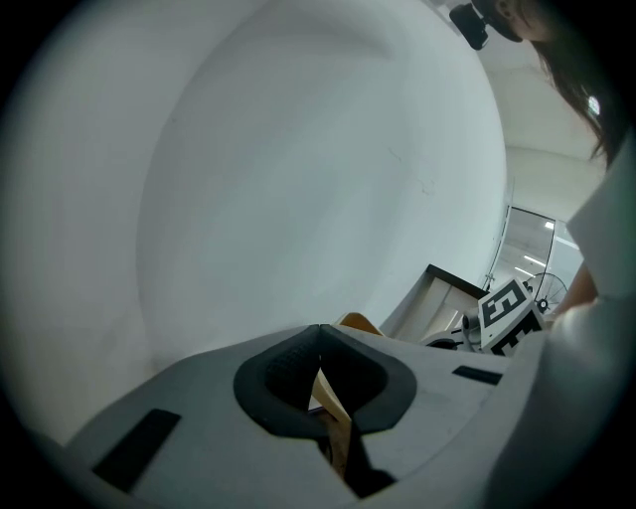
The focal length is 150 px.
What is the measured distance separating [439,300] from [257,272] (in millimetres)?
491

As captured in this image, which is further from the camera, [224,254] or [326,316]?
[326,316]

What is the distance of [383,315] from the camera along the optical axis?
1.126ft

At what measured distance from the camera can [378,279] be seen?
285mm

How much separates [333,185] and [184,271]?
0.691ft

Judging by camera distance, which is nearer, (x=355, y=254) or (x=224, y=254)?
(x=224, y=254)

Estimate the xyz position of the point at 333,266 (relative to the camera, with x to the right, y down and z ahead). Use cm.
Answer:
(2.2, 2.1, 22.5)

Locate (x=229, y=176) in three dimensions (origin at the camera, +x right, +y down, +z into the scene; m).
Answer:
(-0.093, -0.079, 0.131)

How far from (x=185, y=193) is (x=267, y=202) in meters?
0.089

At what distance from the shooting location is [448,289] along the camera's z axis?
0.352 meters

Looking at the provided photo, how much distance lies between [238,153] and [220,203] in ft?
0.180

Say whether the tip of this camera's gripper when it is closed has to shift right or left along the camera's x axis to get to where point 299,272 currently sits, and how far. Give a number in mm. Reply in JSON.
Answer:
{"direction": "left", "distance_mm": 35}

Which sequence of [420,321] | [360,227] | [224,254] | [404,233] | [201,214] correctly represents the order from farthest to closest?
[420,321]
[404,233]
[360,227]
[224,254]
[201,214]

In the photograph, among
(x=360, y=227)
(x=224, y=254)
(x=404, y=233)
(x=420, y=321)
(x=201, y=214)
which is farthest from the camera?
(x=420, y=321)

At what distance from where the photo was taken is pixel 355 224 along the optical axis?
0.215 metres

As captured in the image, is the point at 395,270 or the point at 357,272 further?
the point at 395,270

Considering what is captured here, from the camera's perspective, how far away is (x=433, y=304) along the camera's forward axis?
378 mm

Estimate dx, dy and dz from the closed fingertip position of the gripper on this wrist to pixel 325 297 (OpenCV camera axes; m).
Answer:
(0.003, 0.019, 0.129)

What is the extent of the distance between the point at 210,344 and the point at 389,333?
1.487ft

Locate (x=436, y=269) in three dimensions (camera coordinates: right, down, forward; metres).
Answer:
(0.347, 0.049, 0.375)

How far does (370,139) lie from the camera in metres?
0.177

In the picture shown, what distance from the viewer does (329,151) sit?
0.534 ft

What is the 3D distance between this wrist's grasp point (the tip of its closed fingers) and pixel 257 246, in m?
0.117

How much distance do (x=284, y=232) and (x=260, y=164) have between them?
0.081m

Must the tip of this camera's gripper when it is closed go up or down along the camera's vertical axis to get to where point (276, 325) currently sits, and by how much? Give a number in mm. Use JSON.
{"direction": "down", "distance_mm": 59}

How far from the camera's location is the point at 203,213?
0.433ft

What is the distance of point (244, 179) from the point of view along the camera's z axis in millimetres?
139
